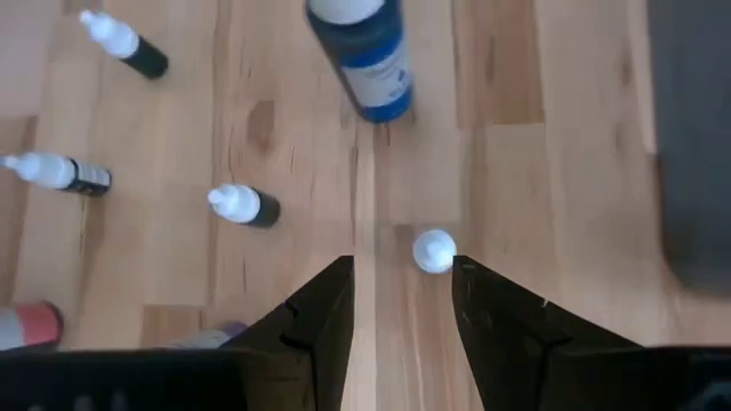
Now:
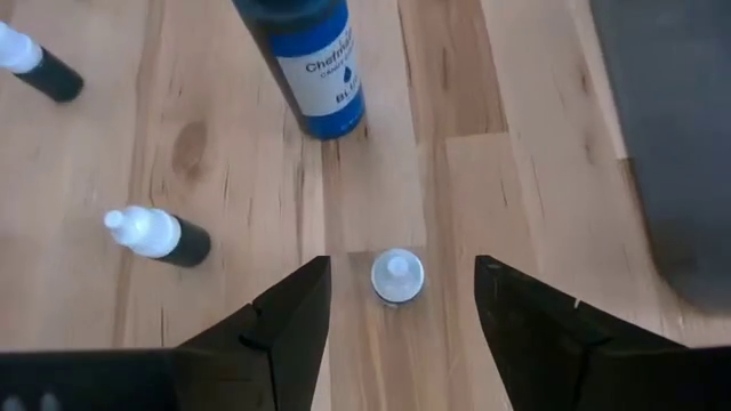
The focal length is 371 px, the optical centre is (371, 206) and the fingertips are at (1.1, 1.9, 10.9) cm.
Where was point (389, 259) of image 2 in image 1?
[426, 237]
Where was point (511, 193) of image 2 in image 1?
[540, 180]
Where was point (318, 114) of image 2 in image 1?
[373, 106]
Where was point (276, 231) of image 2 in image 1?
[334, 203]
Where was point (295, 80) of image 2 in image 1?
[356, 84]
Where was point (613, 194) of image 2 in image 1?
[636, 185]
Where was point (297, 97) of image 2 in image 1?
[356, 94]
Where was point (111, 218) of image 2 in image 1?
[213, 196]
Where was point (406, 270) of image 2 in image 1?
[438, 246]
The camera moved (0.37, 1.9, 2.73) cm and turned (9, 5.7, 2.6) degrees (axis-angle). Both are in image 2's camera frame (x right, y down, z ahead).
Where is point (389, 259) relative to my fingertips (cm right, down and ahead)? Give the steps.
Same point in image 1: (426, 237)
Lens distortion: small
Corrected for the turn = (426, 237) rotated by (-9, -5.7, -2.6) degrees = (392, 295)
Shift in y = 295 - 259 = 36 px
Pixels from centre = 295 - 206 = 89 px
Depth = (focal length · move down - pixels from centre · move ahead) / shift = (371 · 1.9 - 89 · 2.73) / 36 = (704.9 - 242.97) / 36 = 461.93 / 36 = 12.8 cm
Right of the camera = (x - centre x) · depth / focal length = (389 - 371) · 12.8 / 371 = 0.6 cm
Down from the camera = (y - centre y) · depth / focal length = (259 - 206) · 12.8 / 371 = 1.8 cm
Offset = (right, down, depth) - fingertips = (0.6, 1.8, 12.8) - (1.1, 1.9, 10.9) = (-0.5, -0.1, 1.9) cm
Between the fingers? no
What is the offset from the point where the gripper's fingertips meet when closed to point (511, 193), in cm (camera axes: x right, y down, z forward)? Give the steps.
Same point in image 1: (540, 180)
Lens distortion: small
Corrected for the turn = (540, 180) rotated by (-9, -5.7, -2.6) degrees = (497, 232)
Shift in y = 232 - 193 = 39 px
Pixels from centre = 232 - 206 = 26 px
Depth = (focal length · move down - pixels from centre · move ahead) / shift = (371 · 1.9 - 26 · 2.73) / 39 = (704.9 - 70.98) / 39 = 633.92 / 39 = 16.3 cm
Right of the camera = (x - centre x) · depth / focal length = (511 - 371) · 16.3 / 371 = 6.2 cm
Down from the camera = (y - centre y) · depth / focal length = (193 - 206) · 16.3 / 371 = -0.6 cm
Offset = (right, down, depth) - fingertips = (6.2, -0.6, 16.3) - (1.1, 1.9, 10.9) = (5.1, -2.5, 5.4) cm
Between the fingers? no
